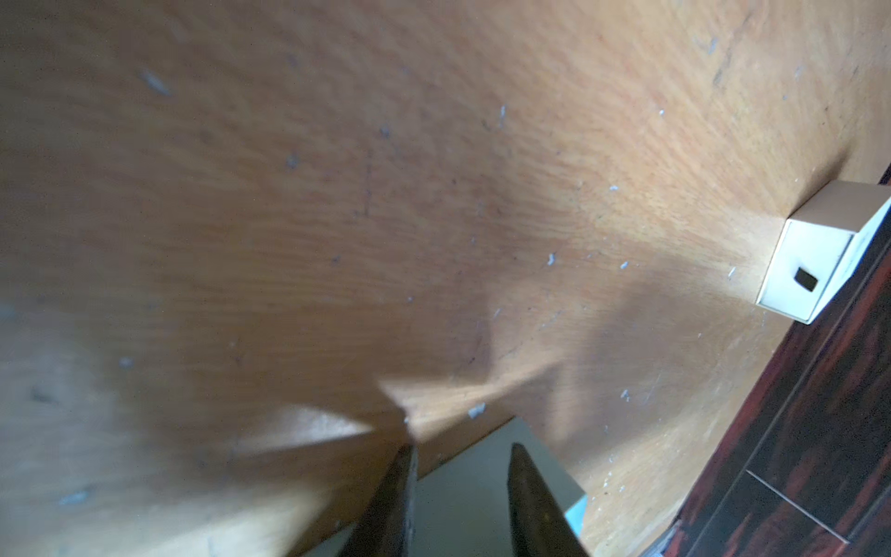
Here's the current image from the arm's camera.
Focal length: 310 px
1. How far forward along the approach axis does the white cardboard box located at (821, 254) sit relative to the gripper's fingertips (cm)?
Roughly 15.6 centimeters
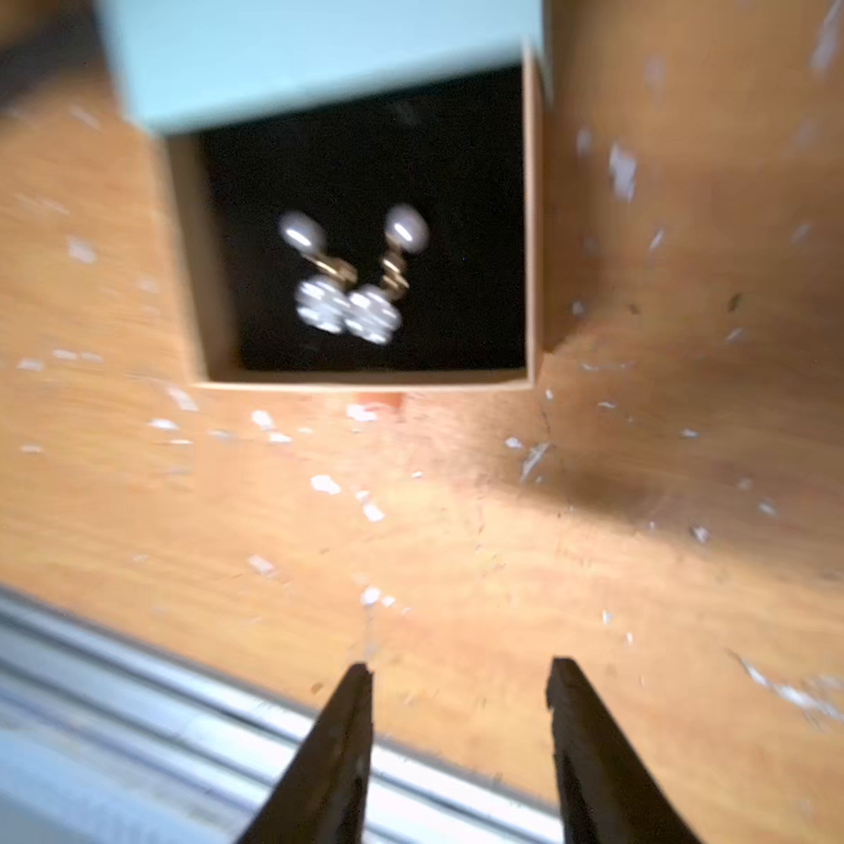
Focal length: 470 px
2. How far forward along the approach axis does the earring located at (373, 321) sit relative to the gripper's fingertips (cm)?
Roughly 5.2 centimeters
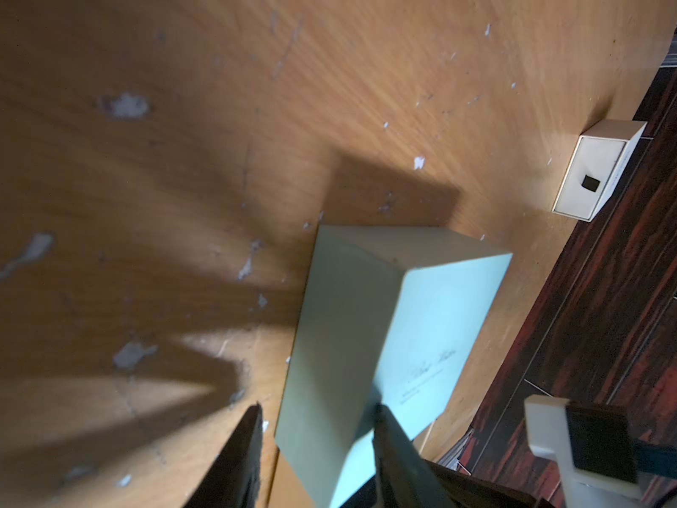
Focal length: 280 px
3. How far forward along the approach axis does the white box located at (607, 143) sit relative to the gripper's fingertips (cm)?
Roughly 23.1 centimeters
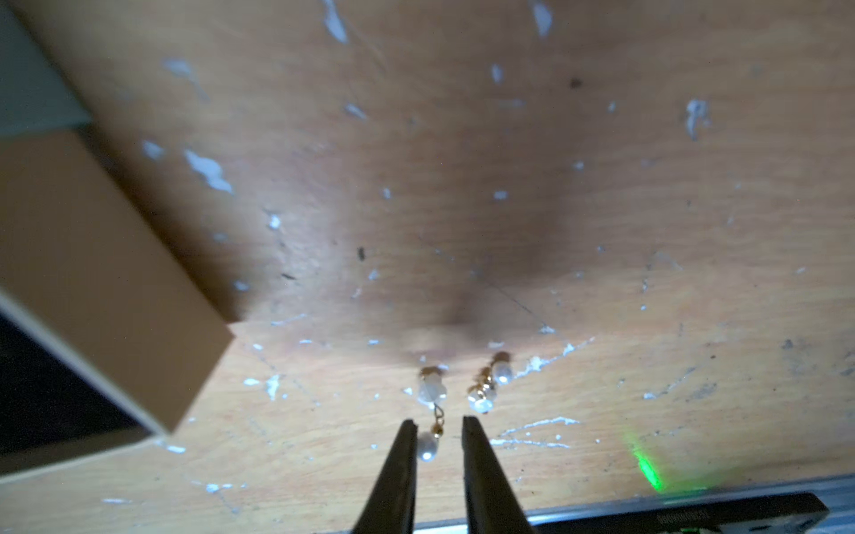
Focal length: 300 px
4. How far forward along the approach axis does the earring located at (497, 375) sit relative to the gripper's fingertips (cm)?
Roughly 2.3 centimeters
